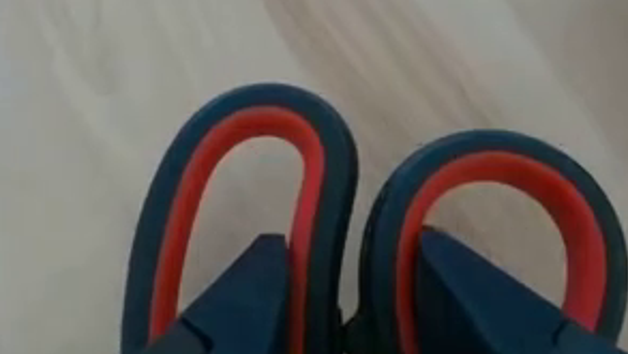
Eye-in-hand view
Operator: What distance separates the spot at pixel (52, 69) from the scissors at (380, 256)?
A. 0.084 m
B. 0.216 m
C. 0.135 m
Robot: A.
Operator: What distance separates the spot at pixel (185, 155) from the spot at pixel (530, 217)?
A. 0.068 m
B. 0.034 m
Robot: A.
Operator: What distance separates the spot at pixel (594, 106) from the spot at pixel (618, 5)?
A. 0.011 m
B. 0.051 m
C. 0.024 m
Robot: C.
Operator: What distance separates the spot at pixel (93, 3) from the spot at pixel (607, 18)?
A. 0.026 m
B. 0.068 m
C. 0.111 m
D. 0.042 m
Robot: C.
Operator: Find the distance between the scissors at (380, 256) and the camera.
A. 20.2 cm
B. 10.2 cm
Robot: B.
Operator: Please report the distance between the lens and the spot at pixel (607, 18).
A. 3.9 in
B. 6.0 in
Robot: B.
